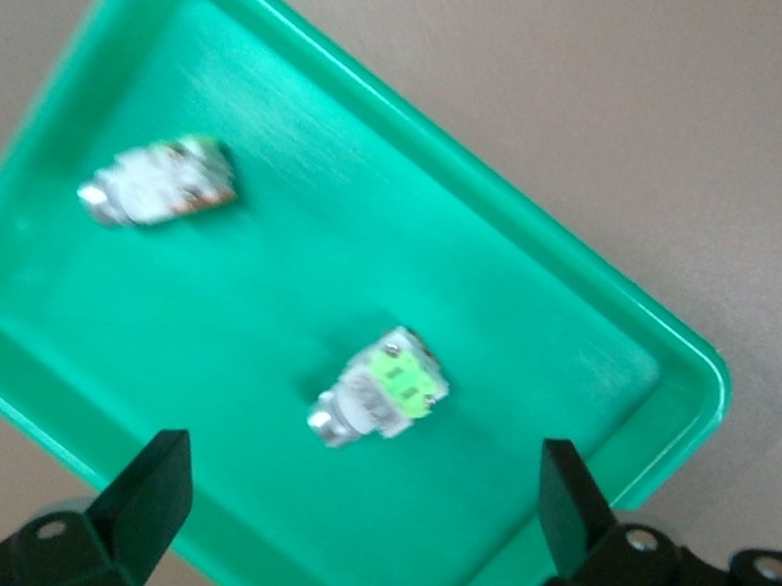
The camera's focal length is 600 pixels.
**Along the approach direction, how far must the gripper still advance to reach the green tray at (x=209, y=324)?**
144 mm from the fingertips.

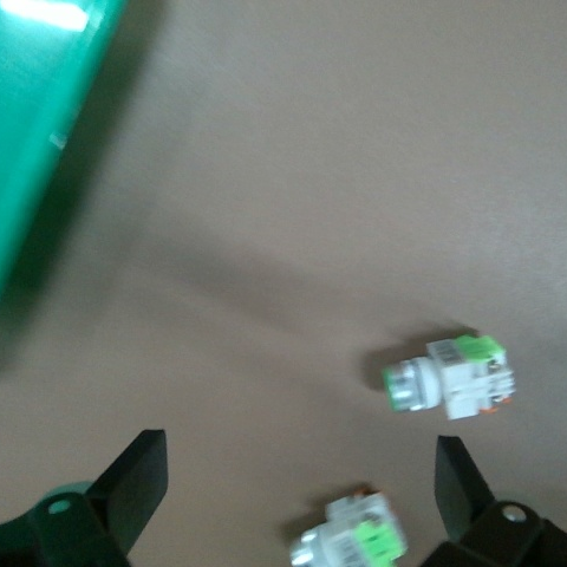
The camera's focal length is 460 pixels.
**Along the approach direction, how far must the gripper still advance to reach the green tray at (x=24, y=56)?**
72 mm from the fingertips.

